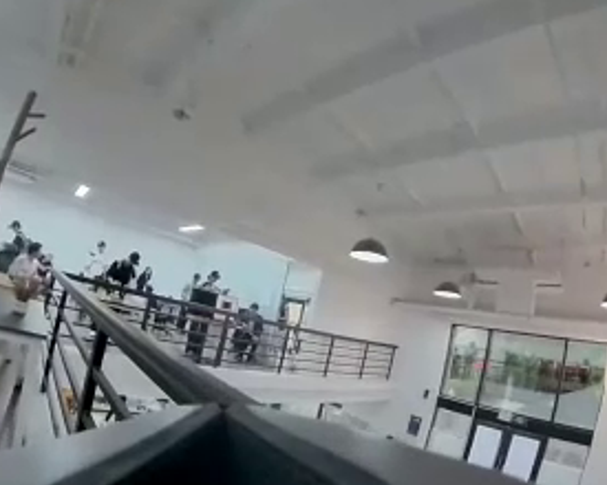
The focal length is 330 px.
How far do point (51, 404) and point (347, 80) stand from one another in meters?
3.879

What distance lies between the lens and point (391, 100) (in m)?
3.647

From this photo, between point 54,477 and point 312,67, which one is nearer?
point 54,477

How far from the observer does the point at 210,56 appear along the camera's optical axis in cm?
325.4

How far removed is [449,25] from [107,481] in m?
3.470

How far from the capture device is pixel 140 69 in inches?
134.35

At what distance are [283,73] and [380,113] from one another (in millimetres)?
1232

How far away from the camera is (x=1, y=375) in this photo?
6.593ft

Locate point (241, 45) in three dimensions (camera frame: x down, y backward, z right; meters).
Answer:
(-2.032, -3.101, -0.562)

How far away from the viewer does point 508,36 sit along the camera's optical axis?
8.239ft

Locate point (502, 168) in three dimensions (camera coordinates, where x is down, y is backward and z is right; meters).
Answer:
(-0.939, -4.151, 2.593)

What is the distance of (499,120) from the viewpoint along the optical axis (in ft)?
11.781

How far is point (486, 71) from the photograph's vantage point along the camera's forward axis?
295.3 centimetres

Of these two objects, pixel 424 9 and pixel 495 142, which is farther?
pixel 495 142

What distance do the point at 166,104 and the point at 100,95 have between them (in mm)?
876

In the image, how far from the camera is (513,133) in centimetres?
354.2

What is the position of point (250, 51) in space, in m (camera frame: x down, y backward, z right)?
(-2.000, -3.195, -0.487)

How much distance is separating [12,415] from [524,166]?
5.710 metres

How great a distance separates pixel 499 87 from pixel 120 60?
4.132m

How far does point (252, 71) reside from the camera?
11.431ft
